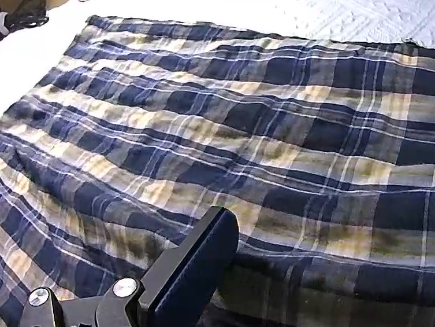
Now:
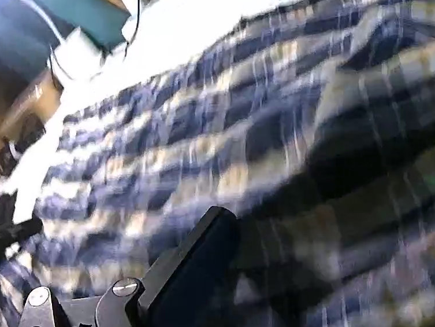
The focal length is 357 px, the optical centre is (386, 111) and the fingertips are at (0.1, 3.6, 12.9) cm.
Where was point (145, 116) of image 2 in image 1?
[250, 84]
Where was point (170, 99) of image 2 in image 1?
[300, 84]
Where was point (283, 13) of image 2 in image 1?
out of view
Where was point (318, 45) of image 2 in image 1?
out of view
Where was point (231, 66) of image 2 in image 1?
[408, 94]
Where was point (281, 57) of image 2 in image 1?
out of view
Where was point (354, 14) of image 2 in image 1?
out of view
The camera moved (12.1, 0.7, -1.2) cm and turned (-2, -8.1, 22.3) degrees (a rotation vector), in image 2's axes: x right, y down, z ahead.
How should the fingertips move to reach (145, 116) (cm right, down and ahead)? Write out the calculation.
Match in image 1: (250, 84)
Lens distortion: too large to triangulate
Estimated depth ≈ 21.7 cm
Right of the camera ≈ -17.5 cm
Down from the camera ≈ 0.3 cm
From the fingertips = (right, down, depth) − fingertips = (-17.5, 0.3, 21.7) − (0.1, 3.6, 12.9) = (-17.6, -3.3, 8.8) cm
Between the fingers? no
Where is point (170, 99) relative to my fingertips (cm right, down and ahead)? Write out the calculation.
Match in image 1: (300, 84)
Lens distortion: too large to triangulate
Estimated depth ≈ 21.4 cm
Right of the camera ≈ -14.9 cm
Down from the camera ≈ -0.8 cm
From the fingertips = (right, down, depth) − fingertips = (-14.9, -0.8, 21.4) − (0.1, 3.6, 12.9) = (-15.0, -4.4, 8.5) cm
Between the fingers? no
